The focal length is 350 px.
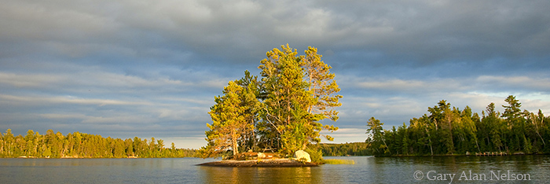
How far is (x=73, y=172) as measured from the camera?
47125 millimetres

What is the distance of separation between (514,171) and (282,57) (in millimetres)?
38068

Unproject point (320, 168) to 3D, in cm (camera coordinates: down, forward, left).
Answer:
(1033, 4659, -620)

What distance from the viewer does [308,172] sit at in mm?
39094

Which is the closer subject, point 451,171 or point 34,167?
point 451,171

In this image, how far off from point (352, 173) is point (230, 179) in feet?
47.9

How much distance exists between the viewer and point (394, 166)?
173ft

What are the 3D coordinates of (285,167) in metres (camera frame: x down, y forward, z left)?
(11.10, 51.09, -1.57)

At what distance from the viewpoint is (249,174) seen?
3697cm

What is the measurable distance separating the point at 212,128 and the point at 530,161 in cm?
4979

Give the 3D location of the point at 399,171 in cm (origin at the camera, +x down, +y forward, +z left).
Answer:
(922, 3994, -1440)

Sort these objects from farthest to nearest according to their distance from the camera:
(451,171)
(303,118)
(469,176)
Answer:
(303,118) > (451,171) > (469,176)

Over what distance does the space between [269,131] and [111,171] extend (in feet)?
85.9

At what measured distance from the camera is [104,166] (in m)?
70.5

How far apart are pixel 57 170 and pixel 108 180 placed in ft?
78.9

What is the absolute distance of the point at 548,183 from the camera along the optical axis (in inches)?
947

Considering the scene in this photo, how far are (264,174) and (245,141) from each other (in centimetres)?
2797

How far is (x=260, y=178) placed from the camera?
31.9 metres

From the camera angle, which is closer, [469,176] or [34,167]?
[469,176]

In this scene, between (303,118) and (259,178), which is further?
(303,118)

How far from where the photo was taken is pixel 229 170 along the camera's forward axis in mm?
46562

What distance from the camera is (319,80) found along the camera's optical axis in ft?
208

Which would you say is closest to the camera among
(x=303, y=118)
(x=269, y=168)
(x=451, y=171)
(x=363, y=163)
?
(x=451, y=171)
